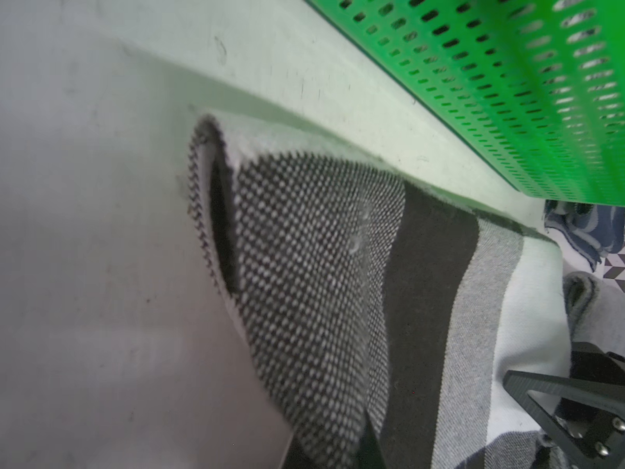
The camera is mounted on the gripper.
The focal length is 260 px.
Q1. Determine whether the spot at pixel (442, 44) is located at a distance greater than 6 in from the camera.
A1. no

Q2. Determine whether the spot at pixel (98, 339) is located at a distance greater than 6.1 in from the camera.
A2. no

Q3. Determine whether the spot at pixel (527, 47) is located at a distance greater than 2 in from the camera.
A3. yes

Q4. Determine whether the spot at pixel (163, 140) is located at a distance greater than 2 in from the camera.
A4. yes

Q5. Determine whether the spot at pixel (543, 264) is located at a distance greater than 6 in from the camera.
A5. yes

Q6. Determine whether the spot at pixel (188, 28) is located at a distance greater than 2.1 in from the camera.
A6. yes

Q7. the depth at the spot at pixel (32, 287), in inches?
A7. 2.8 in

